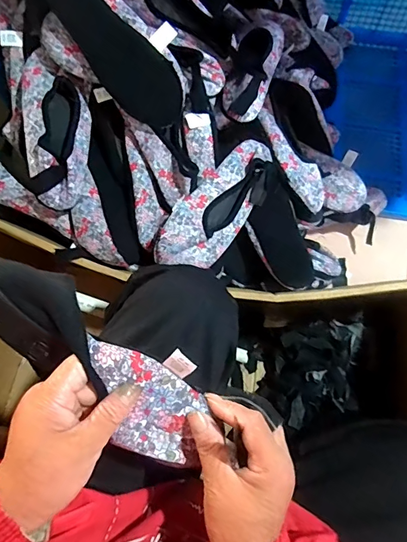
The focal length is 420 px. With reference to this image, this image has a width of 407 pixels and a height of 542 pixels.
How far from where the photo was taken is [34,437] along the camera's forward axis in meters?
0.291

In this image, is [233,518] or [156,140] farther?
[156,140]

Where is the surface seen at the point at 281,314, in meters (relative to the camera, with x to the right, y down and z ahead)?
(0.148, 0.082, 0.802)

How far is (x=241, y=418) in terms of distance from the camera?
1.064 feet

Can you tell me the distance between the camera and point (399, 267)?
92.2cm

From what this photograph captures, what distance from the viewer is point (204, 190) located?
631 millimetres

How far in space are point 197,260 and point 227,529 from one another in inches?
15.32

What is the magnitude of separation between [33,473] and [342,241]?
798 mm

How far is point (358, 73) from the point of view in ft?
3.536

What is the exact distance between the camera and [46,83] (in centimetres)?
62.5

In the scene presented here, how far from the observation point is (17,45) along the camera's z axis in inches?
25.40

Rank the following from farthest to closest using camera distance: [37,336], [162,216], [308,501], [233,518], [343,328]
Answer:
[343,328], [162,216], [308,501], [37,336], [233,518]

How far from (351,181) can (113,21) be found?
0.506 meters

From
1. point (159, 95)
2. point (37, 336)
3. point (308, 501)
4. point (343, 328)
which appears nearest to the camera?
point (37, 336)

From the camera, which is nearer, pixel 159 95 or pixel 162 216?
pixel 159 95

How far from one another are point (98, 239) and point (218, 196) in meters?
0.187

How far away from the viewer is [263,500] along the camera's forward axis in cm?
30.5

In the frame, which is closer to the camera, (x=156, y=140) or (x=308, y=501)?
(x=308, y=501)

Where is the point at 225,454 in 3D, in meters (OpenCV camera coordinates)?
(0.017, 0.138, 0.319)

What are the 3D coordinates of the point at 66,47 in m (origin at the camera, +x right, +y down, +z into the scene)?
(-0.191, -0.313, 0.592)

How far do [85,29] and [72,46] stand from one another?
4.4cm

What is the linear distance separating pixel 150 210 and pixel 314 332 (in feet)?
1.213

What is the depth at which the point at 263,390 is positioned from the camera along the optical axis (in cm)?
79.9
